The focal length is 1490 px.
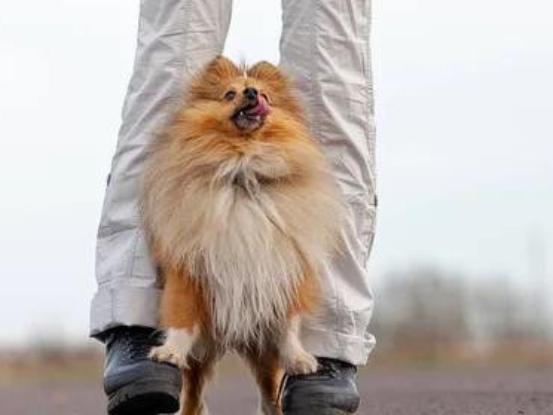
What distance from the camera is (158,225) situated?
5142 mm

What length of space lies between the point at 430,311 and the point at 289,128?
2714 cm

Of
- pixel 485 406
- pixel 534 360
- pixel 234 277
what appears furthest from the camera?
pixel 534 360

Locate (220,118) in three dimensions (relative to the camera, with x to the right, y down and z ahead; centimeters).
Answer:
(-19, -31, 518)

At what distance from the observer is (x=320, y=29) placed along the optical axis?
5.21 metres

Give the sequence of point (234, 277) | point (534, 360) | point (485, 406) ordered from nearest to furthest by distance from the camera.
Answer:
point (234, 277) < point (485, 406) < point (534, 360)

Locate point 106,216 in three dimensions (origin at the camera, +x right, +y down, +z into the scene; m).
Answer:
(-0.62, 0.03, 5.39)

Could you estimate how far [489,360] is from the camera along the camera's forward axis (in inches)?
836

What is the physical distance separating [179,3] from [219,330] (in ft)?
3.73

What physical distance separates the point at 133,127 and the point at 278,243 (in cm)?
71

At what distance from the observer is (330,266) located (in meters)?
5.30

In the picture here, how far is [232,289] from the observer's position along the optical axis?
5001 mm

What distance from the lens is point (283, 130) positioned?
5188 millimetres

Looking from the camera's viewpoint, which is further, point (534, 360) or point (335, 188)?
point (534, 360)

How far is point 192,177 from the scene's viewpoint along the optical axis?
5.15 metres

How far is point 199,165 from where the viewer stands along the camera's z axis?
5.16 metres

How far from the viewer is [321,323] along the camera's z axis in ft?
17.0

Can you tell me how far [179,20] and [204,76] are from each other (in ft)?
0.72

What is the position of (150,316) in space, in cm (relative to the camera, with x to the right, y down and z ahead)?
(-43, 38, 514)

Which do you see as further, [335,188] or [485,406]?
[485,406]

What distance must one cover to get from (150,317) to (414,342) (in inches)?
790

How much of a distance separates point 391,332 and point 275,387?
925 inches
